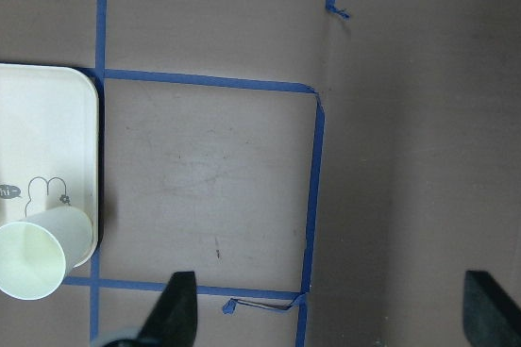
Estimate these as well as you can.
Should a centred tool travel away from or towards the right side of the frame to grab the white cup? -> away from
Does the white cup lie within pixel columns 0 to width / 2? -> yes
